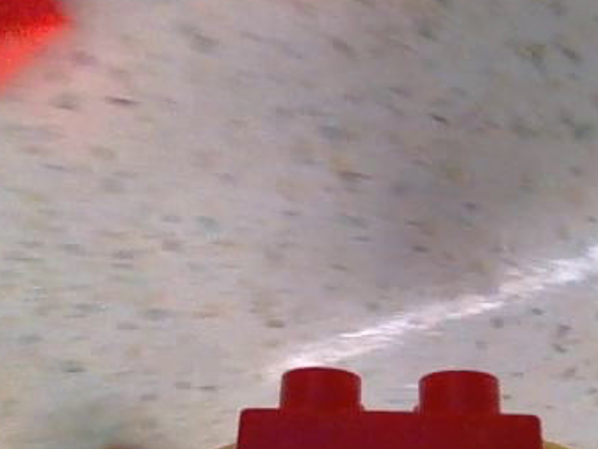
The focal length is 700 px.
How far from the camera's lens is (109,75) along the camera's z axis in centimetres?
13.8

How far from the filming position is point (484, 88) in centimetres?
11.8

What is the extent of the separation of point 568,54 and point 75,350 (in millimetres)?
126

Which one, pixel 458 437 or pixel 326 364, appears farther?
pixel 326 364

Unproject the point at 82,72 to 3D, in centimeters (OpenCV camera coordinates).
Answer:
(-4.1, -2.9, 13.9)

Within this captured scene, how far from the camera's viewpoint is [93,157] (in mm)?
146

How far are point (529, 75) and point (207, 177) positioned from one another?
6.4 centimetres

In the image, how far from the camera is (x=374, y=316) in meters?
0.143

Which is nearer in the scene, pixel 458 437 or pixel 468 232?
pixel 458 437

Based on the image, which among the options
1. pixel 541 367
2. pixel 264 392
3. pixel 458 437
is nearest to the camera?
pixel 458 437

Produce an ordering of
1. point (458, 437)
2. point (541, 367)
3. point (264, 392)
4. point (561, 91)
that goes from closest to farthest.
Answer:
point (458, 437) → point (561, 91) → point (541, 367) → point (264, 392)

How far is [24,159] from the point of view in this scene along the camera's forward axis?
15.1 cm

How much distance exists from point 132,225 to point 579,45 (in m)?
0.095

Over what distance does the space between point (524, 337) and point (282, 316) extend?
50 millimetres

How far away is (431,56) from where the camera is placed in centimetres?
11.9

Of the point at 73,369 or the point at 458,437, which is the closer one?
the point at 458,437

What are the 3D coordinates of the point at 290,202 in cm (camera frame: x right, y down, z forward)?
(-0.1, -0.4, 13.8)

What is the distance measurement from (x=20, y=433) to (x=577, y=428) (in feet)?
0.449

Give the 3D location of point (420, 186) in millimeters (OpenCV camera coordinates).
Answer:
(23, -7, 129)

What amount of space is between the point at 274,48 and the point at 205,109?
1.9 centimetres

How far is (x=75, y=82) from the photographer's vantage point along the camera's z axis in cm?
14.0

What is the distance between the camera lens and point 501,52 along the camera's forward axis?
11.5 centimetres

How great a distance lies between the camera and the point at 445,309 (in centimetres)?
13.8
